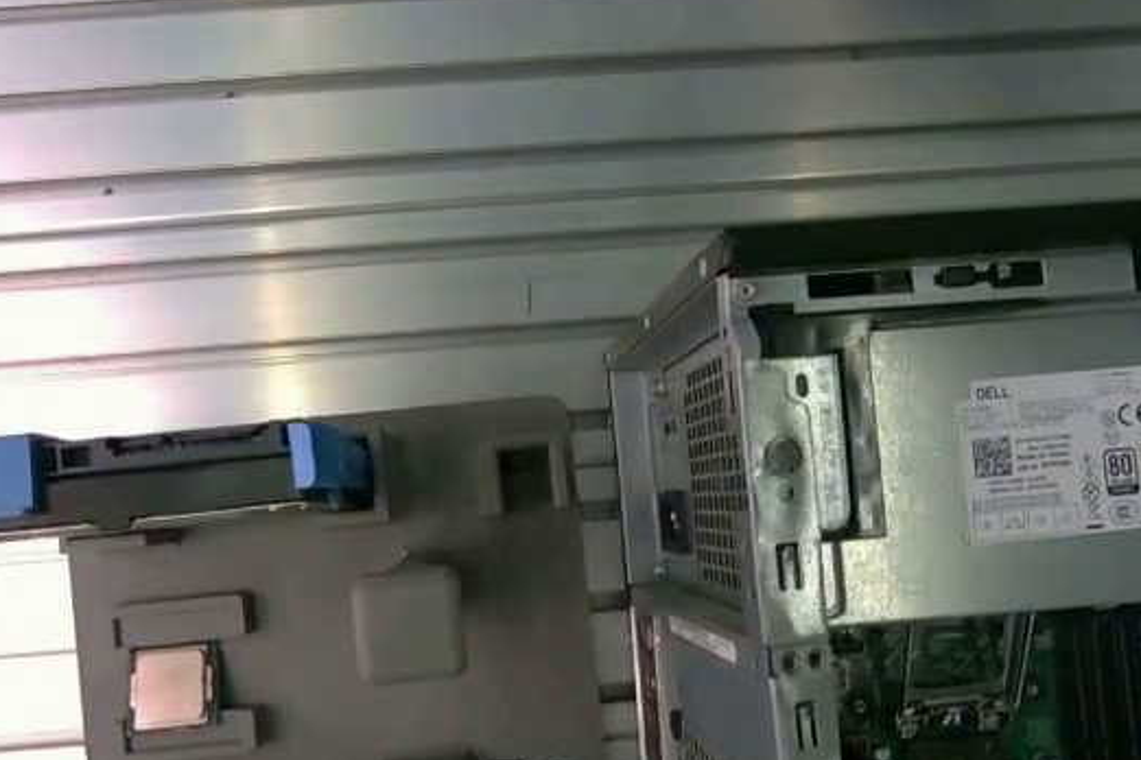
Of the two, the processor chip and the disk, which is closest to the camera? The disk, I think.
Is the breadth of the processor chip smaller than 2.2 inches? yes
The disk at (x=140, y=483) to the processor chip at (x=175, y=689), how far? About 6.4 inches apart.
